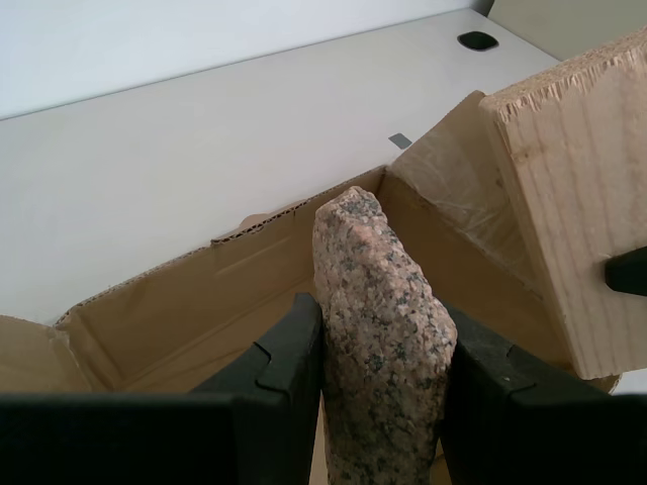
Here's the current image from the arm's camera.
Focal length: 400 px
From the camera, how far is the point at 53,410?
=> I'd estimate 3.5 cm.
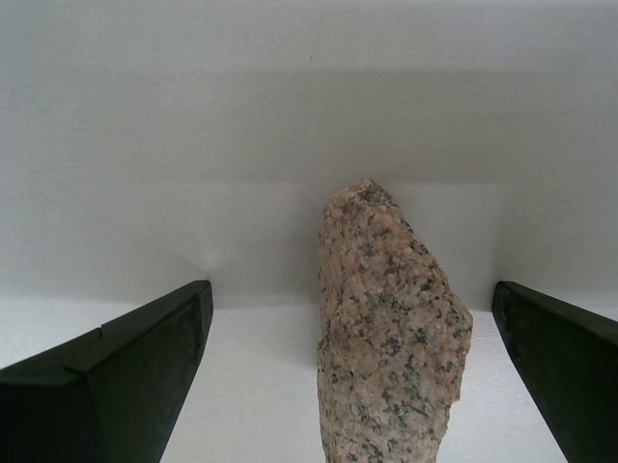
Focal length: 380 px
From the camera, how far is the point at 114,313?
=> I'd estimate 11.3 cm.
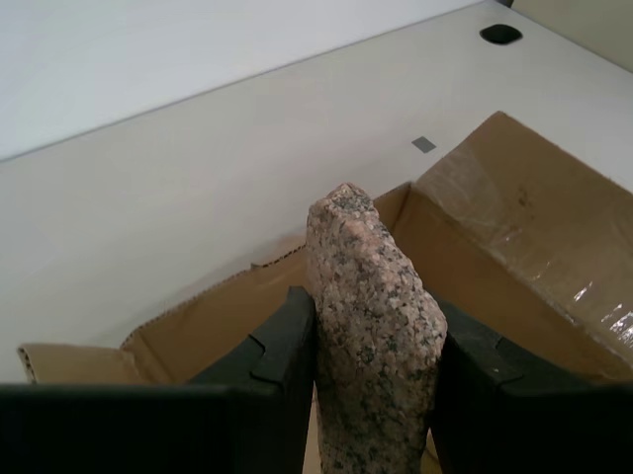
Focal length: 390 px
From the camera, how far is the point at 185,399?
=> I'd estimate 3.5 cm.
